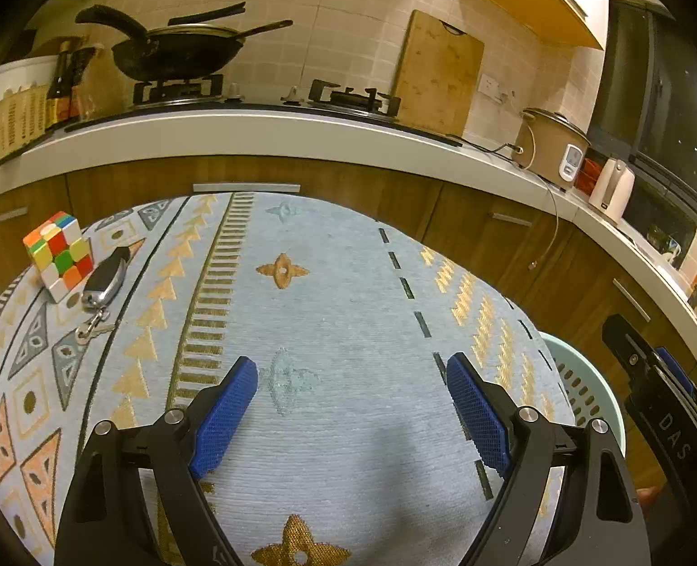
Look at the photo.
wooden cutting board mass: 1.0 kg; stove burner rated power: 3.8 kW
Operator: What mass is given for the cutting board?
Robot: The cutting board's mass is given as 1.0 kg.
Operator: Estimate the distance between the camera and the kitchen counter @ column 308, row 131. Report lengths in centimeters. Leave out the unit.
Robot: 29.9
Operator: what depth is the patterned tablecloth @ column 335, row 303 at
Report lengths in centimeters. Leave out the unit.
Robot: 20.8
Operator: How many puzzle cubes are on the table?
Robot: There is one puzzle cube on the table.
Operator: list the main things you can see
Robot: I can see a puzzle cube, a key fob with a key ring, a patterned tablecloth, a wok on a gas stove, a wooden cutting board, a brown cooker, a light-coloured kettle and a pale green basket.
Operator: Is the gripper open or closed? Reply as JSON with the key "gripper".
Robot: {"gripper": "open"}
